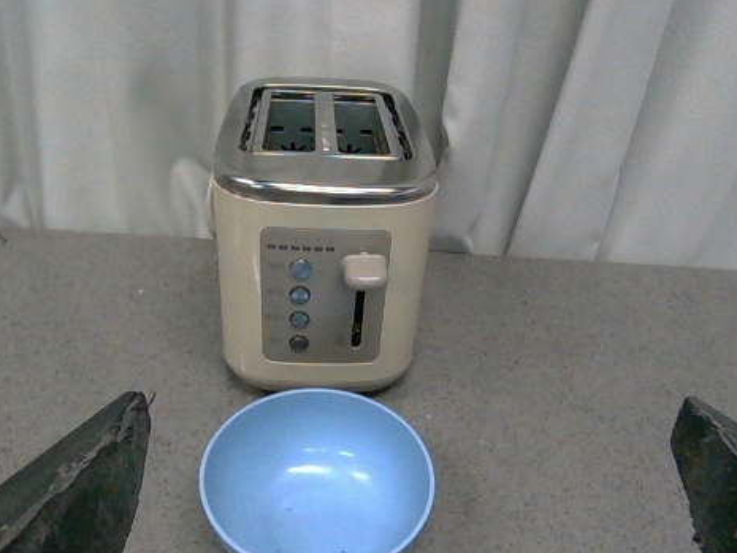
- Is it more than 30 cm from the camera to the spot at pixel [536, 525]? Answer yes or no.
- yes
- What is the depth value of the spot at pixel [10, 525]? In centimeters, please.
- The depth is 6.6 cm.
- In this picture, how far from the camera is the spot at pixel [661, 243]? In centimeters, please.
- Close to 70.9 cm.
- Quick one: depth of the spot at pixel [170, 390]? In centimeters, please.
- Roughly 48.8 cm.
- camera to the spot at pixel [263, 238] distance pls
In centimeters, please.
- It's 40.4 cm away.
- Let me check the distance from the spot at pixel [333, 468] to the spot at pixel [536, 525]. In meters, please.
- That's roughly 0.137 m.
